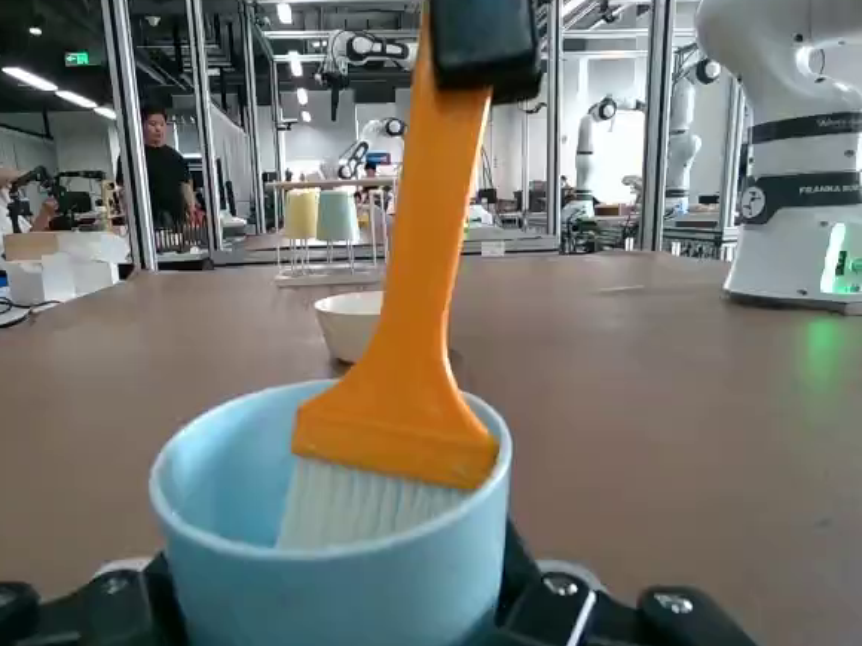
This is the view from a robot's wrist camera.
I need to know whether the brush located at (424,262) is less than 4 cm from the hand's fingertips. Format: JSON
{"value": false}
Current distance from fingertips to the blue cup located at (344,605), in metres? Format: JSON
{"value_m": 0.069}
